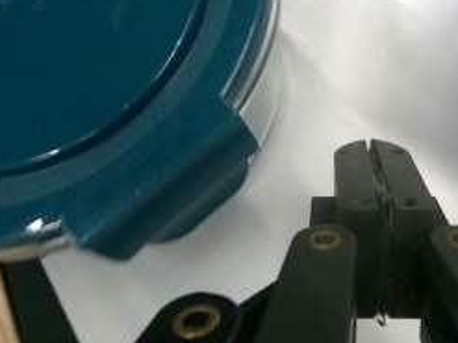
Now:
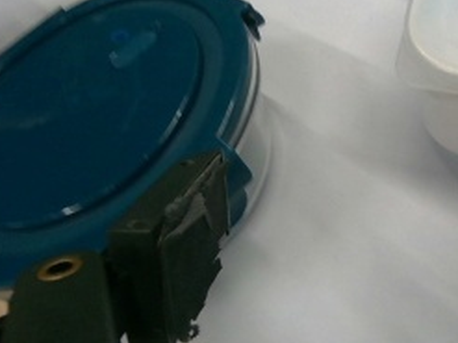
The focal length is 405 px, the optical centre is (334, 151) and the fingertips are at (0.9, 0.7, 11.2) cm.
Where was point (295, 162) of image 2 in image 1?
[304, 114]
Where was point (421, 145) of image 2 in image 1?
[454, 119]
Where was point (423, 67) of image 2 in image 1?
out of view
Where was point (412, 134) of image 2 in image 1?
[445, 103]
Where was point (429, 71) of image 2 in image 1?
out of view
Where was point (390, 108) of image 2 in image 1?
[423, 67]
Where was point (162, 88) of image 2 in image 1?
[154, 10]
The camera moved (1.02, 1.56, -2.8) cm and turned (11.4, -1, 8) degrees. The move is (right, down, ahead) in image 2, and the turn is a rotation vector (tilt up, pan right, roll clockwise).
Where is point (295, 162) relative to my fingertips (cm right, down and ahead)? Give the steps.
Match in image 1: (304, 114)
Lens distortion: small
Corrected for the turn = (304, 114) rotated by (-11.4, 1, -8) degrees = (312, 199)
Disparity in y = 199 − 162 = 37 px
Pixels from centre = 199 − 151 = 48 px
Depth = (focal length × move down − pixels from centre × move ahead) / disparity = (405 × 1.56 − 48 × (-2.8)) / 37 = (631.8 − (-134.4)) / 37 = 766.2 / 37 = 20.7 cm
Right of the camera = (x − centre x) × depth / focal length = (295 − 334) × 20.7 / 405 = -2.0 cm
Down from the camera = (y − centre y) × depth / focal length = (162 − 151) × 20.7 / 405 = 0.6 cm
From the fingertips = (right, down, depth) − fingertips = (-2.0, 0.6, 20.7) − (0.9, 0.7, 11.2) = (-2.9, -0.1, 9.5) cm
If I closed now, would that point be between the fingertips? no
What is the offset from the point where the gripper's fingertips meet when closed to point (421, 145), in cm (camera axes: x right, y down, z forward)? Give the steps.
Match in image 1: (454, 119)
Lens distortion: small
Corrected for the turn = (454, 119) rotated by (-11.4, 1, -8) degrees = (462, 183)
Disparity in x = 462 − 421 = 41 px
Pixels from centre = 462 − 334 = 128 px
Depth = (focal length × move right − pixels from centre × move ahead) / disparity = (405 × 1.02 − 128 × (-2.8)) / 41 = (413.1 − (-358.4)) / 41 = 771.5 / 41 = 18.8 cm
Right of the camera = (x − centre x) × depth / focal length = (421 − 334) × 18.8 / 405 = 4.0 cm
Down from the camera = (y − centre y) × depth / focal length = (145 − 151) × 18.8 / 405 = -0.3 cm
From the fingertips = (right, down, depth) − fingertips = (4.0, -0.3, 18.8) − (0.9, 0.7, 11.2) = (3.1, -1.0, 7.6) cm
If I closed now, would that point be between the fingertips? no
